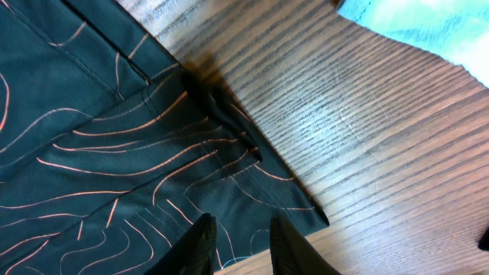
Query: Is the part of the black garment at (134, 152) lost if only the right half of the frame is kept?
Result: yes
Query: If this photo were flipped top-to-bottom, on which side of centre would the black garment at (134, 152) be: right or left?
Result: left
